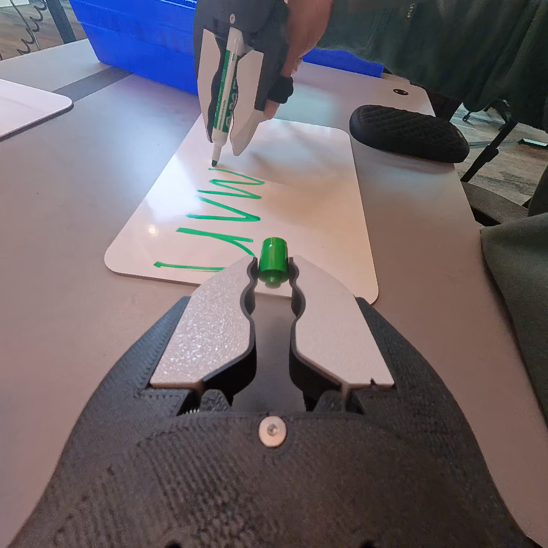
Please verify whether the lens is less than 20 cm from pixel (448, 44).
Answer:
nope
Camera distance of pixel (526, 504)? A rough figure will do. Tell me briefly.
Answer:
The estimated depth of pixel (526, 504) from the camera is 13 cm.
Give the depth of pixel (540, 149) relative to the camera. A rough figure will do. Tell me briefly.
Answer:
The distance between the lens and pixel (540, 149) is 236 cm.
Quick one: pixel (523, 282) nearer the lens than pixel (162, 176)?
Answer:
yep
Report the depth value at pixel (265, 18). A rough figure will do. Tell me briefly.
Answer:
The range from the camera to pixel (265, 18) is 18 cm.
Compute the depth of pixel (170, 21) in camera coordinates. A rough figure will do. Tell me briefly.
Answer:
Measured from the camera, pixel (170, 21) is 32 cm away.
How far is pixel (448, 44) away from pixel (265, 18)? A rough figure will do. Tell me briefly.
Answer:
Measured point to point, pixel (448, 44) and pixel (265, 18) are 20 cm apart.
